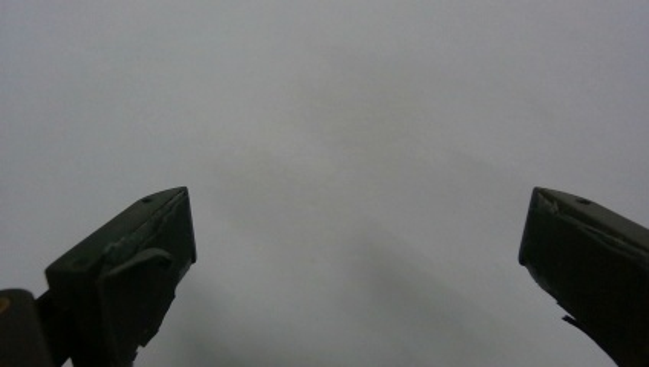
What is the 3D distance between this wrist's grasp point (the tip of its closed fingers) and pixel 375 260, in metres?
0.051

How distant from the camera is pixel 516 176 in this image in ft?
0.535

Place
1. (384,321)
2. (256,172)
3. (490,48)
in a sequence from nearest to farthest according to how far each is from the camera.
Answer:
1. (384,321)
2. (256,172)
3. (490,48)

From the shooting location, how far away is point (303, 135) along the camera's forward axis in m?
0.177

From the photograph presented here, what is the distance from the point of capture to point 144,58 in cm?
20.1

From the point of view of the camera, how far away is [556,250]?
0.248ft

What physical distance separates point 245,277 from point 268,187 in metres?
0.045

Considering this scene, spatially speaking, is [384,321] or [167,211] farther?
[384,321]

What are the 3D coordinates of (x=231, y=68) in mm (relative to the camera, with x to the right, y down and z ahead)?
(-54, -68, 195)

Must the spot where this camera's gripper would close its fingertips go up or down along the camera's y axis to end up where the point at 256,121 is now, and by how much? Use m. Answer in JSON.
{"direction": "up", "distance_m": 0.040}

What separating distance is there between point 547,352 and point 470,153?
9.2 cm

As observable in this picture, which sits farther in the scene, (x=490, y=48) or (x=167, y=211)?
(x=490, y=48)

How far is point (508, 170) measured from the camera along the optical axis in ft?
0.539

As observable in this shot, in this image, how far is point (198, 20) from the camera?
211 millimetres

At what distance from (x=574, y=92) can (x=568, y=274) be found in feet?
0.493

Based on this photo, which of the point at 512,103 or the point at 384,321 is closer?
the point at 384,321

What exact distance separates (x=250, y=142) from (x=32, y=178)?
117mm

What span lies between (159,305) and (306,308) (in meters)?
0.084

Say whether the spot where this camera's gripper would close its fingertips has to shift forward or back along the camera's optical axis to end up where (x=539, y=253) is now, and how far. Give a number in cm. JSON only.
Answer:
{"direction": "back", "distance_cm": 3.2}

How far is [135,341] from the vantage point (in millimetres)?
65

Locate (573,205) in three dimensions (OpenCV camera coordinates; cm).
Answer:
(5.6, 0.5, 7.4)

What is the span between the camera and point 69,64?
20.2cm

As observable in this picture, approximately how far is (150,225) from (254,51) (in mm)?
155

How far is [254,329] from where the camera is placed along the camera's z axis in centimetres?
14.4

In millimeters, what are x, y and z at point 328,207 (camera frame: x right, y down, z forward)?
(2, 12, 162)

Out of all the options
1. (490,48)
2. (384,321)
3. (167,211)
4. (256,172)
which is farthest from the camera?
(490,48)

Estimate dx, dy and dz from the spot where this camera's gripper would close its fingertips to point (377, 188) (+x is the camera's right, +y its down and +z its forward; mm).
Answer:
(17, -4, 52)
